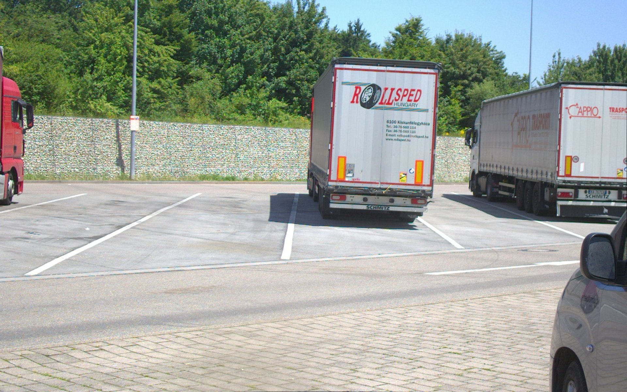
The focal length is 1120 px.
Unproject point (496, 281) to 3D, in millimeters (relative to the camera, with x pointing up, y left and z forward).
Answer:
(-1219, -2534, 15318)

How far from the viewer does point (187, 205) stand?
106 ft

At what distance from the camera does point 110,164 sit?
47570mm

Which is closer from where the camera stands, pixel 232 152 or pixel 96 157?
pixel 96 157

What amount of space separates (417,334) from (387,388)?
237cm

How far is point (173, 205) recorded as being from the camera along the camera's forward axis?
3222 cm

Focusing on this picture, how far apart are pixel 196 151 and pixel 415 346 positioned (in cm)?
4271

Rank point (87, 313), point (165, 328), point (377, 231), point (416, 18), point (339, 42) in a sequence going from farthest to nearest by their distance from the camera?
point (416, 18)
point (339, 42)
point (377, 231)
point (87, 313)
point (165, 328)

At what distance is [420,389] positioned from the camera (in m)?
7.40

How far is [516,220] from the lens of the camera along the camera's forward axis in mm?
32017

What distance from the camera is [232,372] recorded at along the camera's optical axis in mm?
7641

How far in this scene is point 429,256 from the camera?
67.0 ft

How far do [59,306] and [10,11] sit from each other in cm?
4053

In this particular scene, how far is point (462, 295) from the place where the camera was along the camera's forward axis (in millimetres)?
13580

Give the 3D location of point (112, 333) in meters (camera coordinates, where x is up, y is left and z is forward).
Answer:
(-1.24, 1.77, 9.93)

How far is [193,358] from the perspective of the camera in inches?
323

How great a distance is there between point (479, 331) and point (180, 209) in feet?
69.7

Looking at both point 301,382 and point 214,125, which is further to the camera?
point 214,125

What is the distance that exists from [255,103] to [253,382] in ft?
162

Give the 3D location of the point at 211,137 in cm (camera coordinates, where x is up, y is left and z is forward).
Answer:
(251, 463, 5185)

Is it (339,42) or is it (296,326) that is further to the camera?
(339,42)

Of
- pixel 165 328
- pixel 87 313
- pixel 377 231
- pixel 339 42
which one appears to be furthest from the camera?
pixel 339 42

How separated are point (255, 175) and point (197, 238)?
1209 inches
